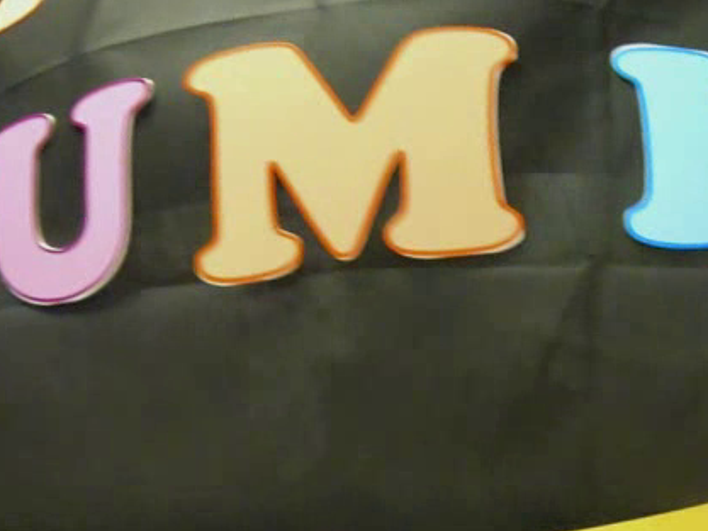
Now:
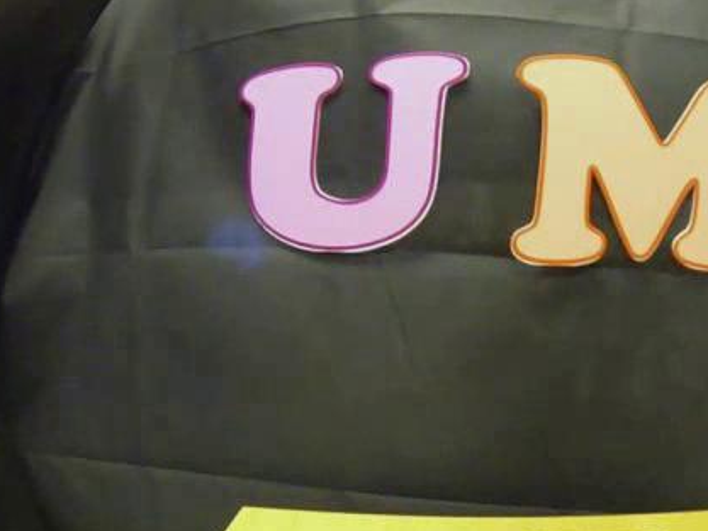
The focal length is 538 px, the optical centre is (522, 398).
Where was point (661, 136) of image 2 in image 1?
[351, 111]
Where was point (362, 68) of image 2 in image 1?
[67, 111]
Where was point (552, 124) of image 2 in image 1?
[223, 125]
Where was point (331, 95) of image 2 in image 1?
[46, 144]
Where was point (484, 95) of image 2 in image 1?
[170, 112]
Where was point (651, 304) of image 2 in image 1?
[377, 308]
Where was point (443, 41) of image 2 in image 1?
[137, 66]
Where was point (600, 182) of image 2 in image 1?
[284, 178]
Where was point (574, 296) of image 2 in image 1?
[286, 312]
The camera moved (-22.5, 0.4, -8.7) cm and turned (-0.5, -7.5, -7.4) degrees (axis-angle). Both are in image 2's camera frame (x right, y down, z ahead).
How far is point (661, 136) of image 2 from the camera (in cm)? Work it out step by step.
In image 1: (351, 111)
Lens distortion: too large to triangulate
Estimated depth ≈ 54.5 cm
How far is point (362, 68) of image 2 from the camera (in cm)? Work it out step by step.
In image 1: (67, 111)
Lens distortion: too large to triangulate
Estimated depth ≈ 52.8 cm
